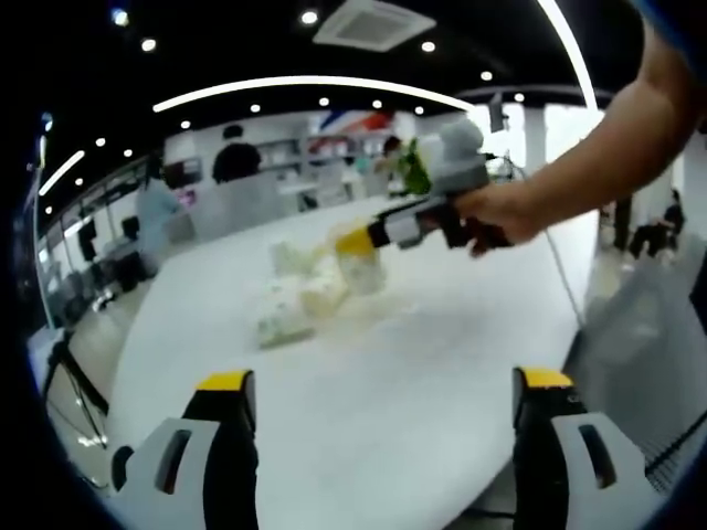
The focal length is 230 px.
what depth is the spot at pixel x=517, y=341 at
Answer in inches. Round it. 10
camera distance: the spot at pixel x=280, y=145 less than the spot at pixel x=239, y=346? no
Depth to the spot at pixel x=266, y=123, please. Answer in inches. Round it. 155
